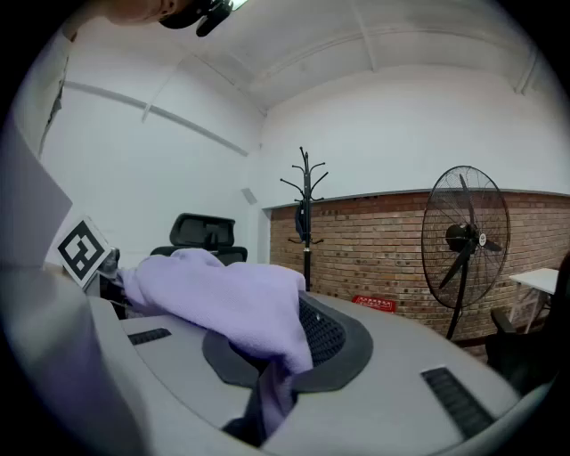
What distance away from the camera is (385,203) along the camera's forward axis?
3.316 ft

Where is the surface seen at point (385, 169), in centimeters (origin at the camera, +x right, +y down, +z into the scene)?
(75.5, -45.4, 89.1)

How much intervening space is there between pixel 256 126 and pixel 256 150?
440 millimetres

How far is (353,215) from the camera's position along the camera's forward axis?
3.833 feet

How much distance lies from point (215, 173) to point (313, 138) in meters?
1.101

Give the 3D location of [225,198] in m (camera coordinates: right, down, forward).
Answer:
(-0.704, -0.315, 1.380)

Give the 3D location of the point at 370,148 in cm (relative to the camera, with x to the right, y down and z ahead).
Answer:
(68.6, -67.3, 95.8)

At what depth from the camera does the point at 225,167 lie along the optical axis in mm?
1370

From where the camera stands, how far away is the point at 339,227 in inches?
48.42

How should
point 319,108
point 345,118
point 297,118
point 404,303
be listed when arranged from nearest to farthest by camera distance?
point 404,303, point 345,118, point 319,108, point 297,118

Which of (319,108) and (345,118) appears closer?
(345,118)

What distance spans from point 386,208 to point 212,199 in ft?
5.399

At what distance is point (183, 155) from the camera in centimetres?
99.4

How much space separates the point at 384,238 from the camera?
0.997m

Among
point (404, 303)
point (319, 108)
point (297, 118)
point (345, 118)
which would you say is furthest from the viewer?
point (297, 118)

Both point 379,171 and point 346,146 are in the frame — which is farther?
point 346,146

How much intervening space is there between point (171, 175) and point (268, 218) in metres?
1.171

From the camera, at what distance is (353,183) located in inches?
41.11

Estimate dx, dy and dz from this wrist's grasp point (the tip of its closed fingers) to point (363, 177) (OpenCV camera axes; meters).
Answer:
(0.615, -0.458, 0.887)

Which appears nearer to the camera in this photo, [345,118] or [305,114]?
[345,118]

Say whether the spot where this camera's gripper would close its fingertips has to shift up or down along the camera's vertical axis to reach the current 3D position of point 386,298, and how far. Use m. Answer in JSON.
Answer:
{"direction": "down", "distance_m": 0.560}

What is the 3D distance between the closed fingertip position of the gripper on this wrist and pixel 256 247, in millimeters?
1518

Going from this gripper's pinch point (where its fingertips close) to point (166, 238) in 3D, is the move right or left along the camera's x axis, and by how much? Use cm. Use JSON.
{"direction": "left", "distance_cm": 102.5}

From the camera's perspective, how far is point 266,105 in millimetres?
1675

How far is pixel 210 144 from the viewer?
1205 millimetres

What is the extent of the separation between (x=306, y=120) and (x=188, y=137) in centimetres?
130.6

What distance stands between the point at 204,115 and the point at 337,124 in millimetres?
1422
